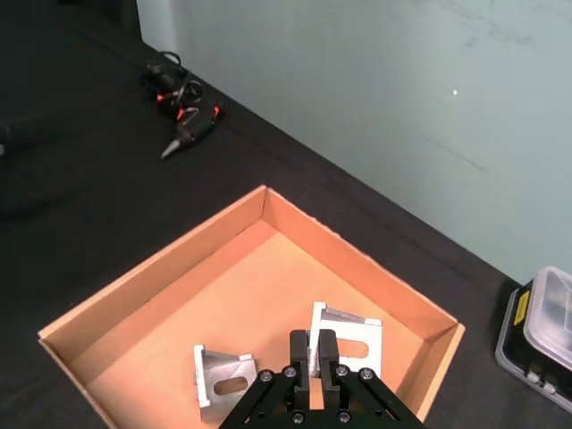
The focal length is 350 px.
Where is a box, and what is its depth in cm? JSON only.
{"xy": [239, 281], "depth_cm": 29.1}
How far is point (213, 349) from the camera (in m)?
0.25
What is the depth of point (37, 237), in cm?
28.6
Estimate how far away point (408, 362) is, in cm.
27.0
